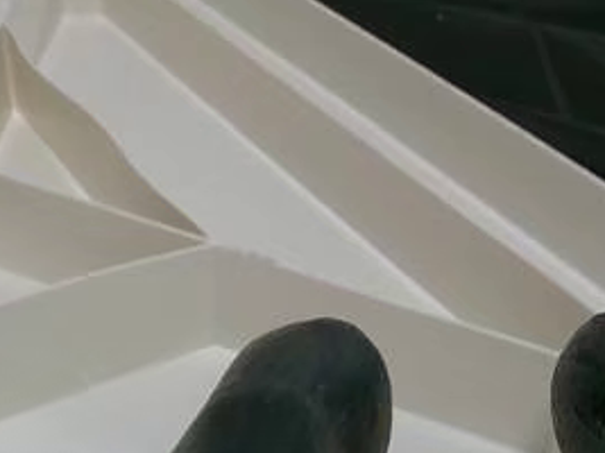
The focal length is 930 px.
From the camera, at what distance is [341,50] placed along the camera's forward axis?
13.38 inches

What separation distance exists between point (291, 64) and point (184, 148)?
0.06 meters

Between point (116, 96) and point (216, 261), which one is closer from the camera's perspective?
point (216, 261)

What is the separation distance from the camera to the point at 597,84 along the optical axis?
0.42m

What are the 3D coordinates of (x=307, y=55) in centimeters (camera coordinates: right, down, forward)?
(0.2, -6.3, 35.4)

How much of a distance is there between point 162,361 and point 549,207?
0.13 metres

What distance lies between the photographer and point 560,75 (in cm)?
42.6

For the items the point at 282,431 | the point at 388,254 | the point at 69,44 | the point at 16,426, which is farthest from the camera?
the point at 69,44

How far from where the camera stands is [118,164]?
0.27m

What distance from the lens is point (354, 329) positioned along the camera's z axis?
0.326ft

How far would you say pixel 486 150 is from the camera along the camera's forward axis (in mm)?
293

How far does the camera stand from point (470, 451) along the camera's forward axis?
0.675 ft

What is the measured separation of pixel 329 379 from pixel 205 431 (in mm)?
15

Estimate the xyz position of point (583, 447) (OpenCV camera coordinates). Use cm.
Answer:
(2.8, 2.2, 8.9)

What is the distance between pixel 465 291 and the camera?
0.26 metres

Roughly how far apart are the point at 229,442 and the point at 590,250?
0.21 metres

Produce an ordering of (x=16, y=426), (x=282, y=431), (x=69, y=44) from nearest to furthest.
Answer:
1. (x=282, y=431)
2. (x=16, y=426)
3. (x=69, y=44)

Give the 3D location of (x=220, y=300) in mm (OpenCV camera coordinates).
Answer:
(-19, 18, 225)

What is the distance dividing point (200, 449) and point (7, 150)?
238mm

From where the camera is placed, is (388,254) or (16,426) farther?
(388,254)

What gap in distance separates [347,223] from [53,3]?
7.37 inches

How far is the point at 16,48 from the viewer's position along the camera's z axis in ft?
1.00

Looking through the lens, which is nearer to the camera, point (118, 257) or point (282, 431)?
point (282, 431)
